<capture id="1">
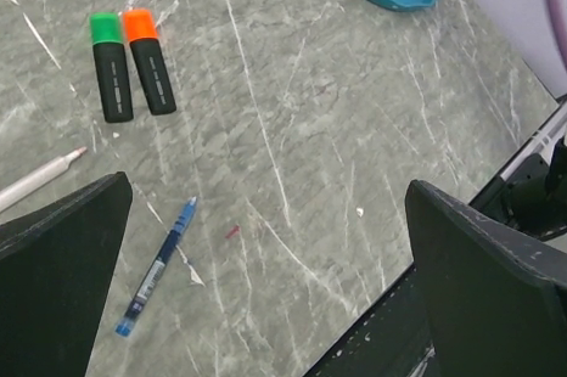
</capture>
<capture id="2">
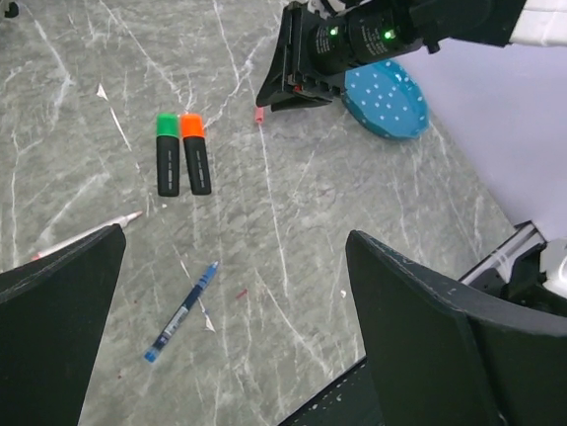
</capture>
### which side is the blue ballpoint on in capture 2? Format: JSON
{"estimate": "left"}

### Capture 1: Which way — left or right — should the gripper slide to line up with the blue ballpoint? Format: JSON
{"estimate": "left"}

